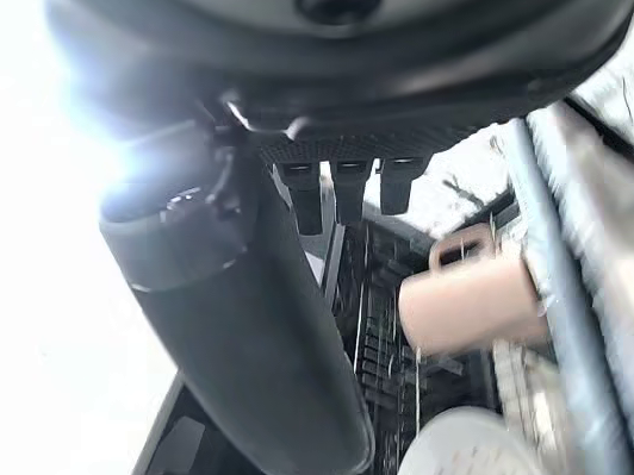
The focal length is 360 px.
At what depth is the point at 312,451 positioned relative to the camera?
0.087m

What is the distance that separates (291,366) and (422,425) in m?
0.420

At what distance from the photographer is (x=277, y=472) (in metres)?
0.088

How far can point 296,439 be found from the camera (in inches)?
3.30

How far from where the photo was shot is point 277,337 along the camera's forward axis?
7.1 centimetres

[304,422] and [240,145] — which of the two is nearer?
[240,145]

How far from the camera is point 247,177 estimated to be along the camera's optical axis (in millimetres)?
60

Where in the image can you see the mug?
(472,301)

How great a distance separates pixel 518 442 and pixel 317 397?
33.2 centimetres

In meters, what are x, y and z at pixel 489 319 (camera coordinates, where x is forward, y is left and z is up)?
(0.330, -0.154, -0.075)

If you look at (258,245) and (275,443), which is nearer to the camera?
(258,245)

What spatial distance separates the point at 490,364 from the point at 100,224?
49.1cm

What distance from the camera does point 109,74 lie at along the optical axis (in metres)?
0.049

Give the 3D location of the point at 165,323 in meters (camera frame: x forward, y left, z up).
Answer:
(0.066, 0.029, -0.016)

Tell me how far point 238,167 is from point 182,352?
3.9 cm

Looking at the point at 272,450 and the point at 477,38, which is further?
the point at 272,450

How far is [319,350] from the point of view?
0.258 feet

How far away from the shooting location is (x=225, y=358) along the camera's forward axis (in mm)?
70
